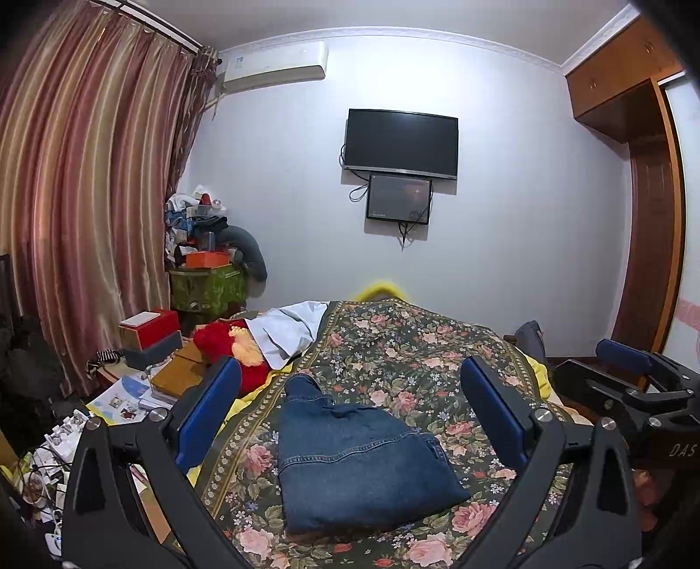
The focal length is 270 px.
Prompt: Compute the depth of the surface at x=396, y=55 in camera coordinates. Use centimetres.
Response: 145.8 cm

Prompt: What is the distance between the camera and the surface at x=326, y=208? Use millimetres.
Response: 1785 mm

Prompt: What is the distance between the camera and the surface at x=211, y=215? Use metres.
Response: 1.620 m

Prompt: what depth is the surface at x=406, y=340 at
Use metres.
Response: 0.929 m

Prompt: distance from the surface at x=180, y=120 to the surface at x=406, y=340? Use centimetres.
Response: 223.1 cm

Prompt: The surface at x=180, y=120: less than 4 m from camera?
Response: yes

